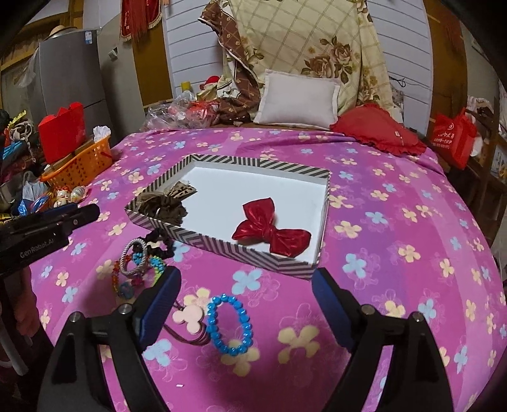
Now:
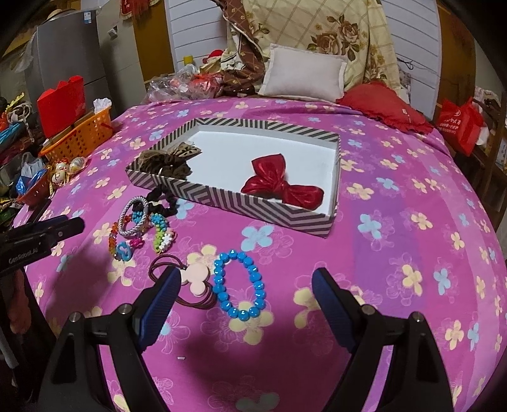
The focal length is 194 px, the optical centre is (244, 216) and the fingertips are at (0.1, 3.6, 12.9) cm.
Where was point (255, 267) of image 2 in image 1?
[244, 310]
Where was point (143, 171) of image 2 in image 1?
[141, 212]
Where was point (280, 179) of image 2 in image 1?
[269, 224]
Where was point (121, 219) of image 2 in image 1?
[122, 258]
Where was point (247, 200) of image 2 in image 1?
[237, 248]
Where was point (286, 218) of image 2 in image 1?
[273, 265]
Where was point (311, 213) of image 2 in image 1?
[296, 261]
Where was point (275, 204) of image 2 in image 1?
[262, 254]
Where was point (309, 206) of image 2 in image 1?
[296, 251]
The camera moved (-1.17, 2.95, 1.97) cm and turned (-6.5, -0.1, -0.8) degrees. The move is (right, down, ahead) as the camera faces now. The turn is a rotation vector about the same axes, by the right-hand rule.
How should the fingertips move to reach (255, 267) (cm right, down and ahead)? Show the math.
Same point in image 1: (244, 310)
Lens distortion: too large to triangulate
Depth ≈ 18.2 cm
Right of the camera = (x - centre x) * depth / focal length = (255 - 244) * 18.2 / 194 = 1.0 cm
Down from the camera = (y - centre y) * depth / focal length = (267 - 216) * 18.2 / 194 = 4.8 cm
From the fingertips = (right, down, depth) - fingertips = (1.0, 4.8, 18.2) - (0.1, 3.6, 12.9) = (0.9, 1.2, 5.3) cm
Would the fingertips close on that exact spot? no
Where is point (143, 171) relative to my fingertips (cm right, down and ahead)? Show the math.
Same point in image 1: (141, 212)
Lens distortion: too large to triangulate
Depth ≈ 28.0 cm
Right of the camera ≈ -16.4 cm
Down from the camera ≈ -7.4 cm
From the fingertips = (right, down, depth) - fingertips = (-16.4, -7.4, 28.0) - (0.1, 3.6, 12.9) = (-16.5, -11.0, 15.1) cm
Would the fingertips close on that exact spot? no
